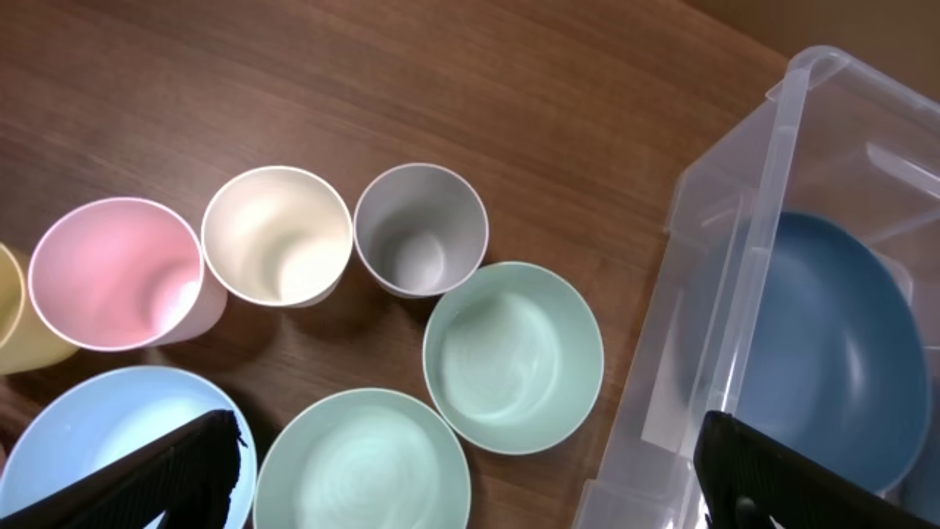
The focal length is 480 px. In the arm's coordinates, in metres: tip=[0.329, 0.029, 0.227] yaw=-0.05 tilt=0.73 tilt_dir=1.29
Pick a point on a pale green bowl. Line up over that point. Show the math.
Pale green bowl: at (363, 469)
Spot straight below the gripper: (402, 403)
Error right in the image ≈ -0.021 m
Error up in the image ≈ -0.043 m
Image right, in the arm's axes = (cos(yaw), sin(yaw)) = (cos(-0.05), sin(-0.05)) = (0.999, -0.050)
Image up, in the arm's axes = (-sin(yaw), cos(yaw)) = (0.050, 0.999)
Move = error right · image right + error up · image up = -0.021 · (0.999, -0.050) + (-0.043) · (0.050, 0.999) = (-0.023, -0.042) m
Goal = tip + move = (0.329, 0.029) + (-0.023, -0.042) = (0.306, -0.013) m
Distance to move = √((-0.023)² + (-0.042)²) = 0.048 m
Already lined up (within 0.02 m)? 0.048 ≥ 0.02, so no
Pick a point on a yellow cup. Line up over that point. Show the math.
Yellow cup: at (34, 347)
Spot straight below the gripper: (402, 403)
Error right in the image ≈ -0.187 m
Error up in the image ≈ 0.028 m
Image right, in the arm's axes = (cos(yaw), sin(yaw)) = (cos(-0.05), sin(-0.05)) = (0.999, -0.050)
Image up, in the arm's axes = (-sin(yaw), cos(yaw)) = (0.050, 0.999)
Move = error right · image right + error up · image up = -0.187 · (0.999, -0.050) + 0.028 · (0.050, 0.999) = (-0.185, 0.037) m
Goal = tip + move = (0.329, 0.029) + (-0.185, 0.037) = (0.144, 0.066) m
Distance to move = √((-0.185)² + 0.037²) = 0.189 m
Already lined up (within 0.02 m)? 0.189 ≥ 0.02, so no
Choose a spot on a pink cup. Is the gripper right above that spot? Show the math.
Pink cup: at (128, 294)
Spot straight below the gripper: (402, 403)
Error right in the image ≈ -0.168 m
Error up in the image ≈ 0.063 m
Image right, in the arm's axes = (cos(yaw), sin(yaw)) = (cos(-0.05), sin(-0.05)) = (0.999, -0.050)
Image up, in the arm's axes = (-sin(yaw), cos(yaw)) = (0.050, 0.999)
Move = error right · image right + error up · image up = -0.168 · (0.999, -0.050) + 0.063 · (0.050, 0.999) = (-0.165, 0.071) m
Goal = tip + move = (0.329, 0.029) + (-0.165, 0.071) = (0.164, 0.100) m
Distance to move = √((-0.165)² + 0.071²) = 0.180 m
Lined up (within 0.02 m)? 0.180 ≥ 0.02, so no
